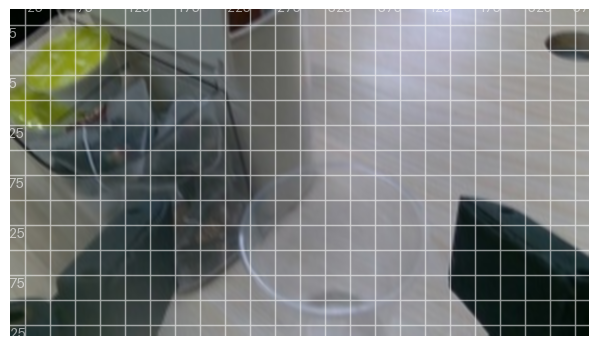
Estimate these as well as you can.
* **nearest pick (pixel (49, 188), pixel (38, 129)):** pixel (38, 129)
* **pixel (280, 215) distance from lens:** 7.4 inches
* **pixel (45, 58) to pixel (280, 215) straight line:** 6.7 inches
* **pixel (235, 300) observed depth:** 9.5 inches
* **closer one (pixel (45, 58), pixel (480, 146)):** pixel (45, 58)
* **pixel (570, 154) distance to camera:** 11.7 inches
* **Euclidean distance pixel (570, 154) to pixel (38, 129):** 13.4 inches
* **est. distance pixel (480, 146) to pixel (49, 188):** 13.1 inches
